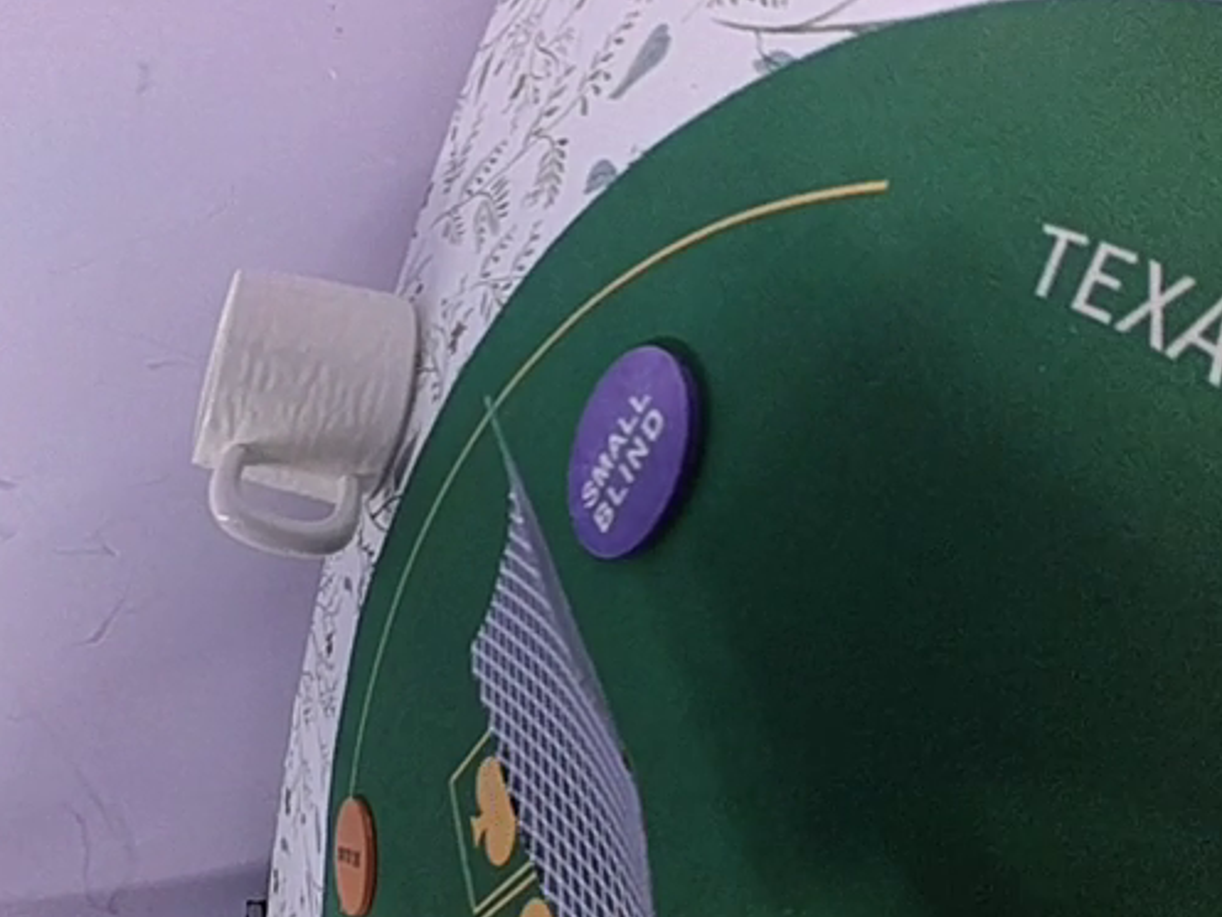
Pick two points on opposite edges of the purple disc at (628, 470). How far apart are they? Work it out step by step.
True size: about 4.6 cm
Opposite edges: (606, 559), (659, 348)
Size in pixels = sqrt((659 - 606)^2 + (559 - 348)^2) = 218 px
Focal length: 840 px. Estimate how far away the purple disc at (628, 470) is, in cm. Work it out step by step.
Depth = focal length * true size / size in pixels = 840 * 4.6 / 218 = 17.7 cm
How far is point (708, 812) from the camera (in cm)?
14.3
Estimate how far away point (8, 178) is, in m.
0.340
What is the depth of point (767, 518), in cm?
14.4
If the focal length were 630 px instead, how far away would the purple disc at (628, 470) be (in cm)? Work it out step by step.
Depth = focal length * true size / size in pixels = 630 * 4.6 / 218 = 13.3 cm
